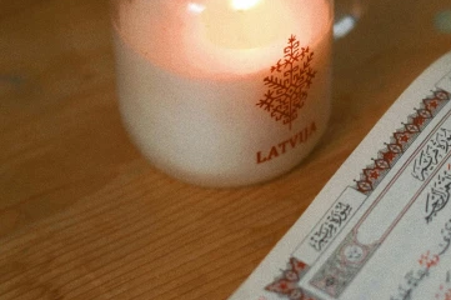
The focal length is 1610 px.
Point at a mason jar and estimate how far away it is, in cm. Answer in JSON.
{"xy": [227, 1], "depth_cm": 45.2}
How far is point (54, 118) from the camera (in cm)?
51.6
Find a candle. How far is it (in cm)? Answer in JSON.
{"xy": [224, 74], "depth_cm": 45.5}
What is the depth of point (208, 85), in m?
0.457
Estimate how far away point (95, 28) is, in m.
0.547
